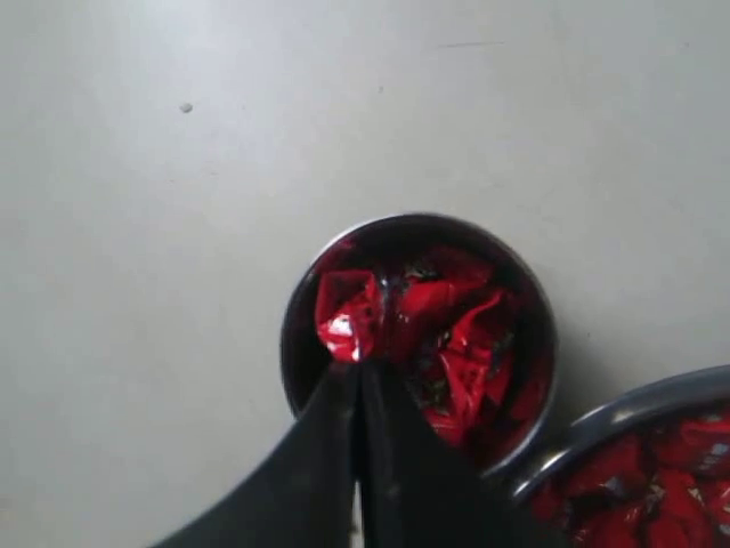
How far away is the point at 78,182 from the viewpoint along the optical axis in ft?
0.80

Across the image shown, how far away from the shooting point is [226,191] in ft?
0.76

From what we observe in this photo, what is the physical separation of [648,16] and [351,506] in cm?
21.0

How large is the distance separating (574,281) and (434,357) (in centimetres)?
8.3

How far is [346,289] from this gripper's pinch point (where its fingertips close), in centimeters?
3.0

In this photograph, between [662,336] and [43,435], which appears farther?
[43,435]

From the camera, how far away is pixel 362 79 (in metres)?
0.23

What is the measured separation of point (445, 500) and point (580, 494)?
0.13 meters

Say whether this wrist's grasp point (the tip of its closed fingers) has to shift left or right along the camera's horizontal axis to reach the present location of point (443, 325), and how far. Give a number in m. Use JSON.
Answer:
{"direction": "right", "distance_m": 0.021}

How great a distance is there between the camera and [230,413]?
22.3 centimetres

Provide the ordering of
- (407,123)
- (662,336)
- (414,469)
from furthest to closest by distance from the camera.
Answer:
(407,123) > (662,336) > (414,469)

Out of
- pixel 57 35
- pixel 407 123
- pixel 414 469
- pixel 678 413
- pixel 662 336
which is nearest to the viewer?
pixel 414 469

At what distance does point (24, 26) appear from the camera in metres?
0.26

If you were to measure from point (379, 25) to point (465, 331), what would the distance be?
0.455 ft

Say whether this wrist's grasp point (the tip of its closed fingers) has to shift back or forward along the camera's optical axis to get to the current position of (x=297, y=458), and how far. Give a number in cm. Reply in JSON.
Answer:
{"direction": "back", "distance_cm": 4.1}

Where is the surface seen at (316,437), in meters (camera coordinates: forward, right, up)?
(0.084, -0.007, -0.028)

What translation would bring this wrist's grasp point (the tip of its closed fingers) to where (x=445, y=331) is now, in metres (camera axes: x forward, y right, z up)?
(0.027, 0.022, 0.011)

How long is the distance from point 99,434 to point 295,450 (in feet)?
0.61

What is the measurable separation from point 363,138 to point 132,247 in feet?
0.35

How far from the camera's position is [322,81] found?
0.748 feet

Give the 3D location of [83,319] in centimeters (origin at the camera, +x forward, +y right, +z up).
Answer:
(23.8, -11.7, -2.9)

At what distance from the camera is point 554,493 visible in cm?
17.5

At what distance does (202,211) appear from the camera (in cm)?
23.3

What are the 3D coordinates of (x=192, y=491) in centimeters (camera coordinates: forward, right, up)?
(22.3, -6.7, -9.5)

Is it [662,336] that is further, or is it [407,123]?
[407,123]

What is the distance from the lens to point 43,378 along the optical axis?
9.39 inches
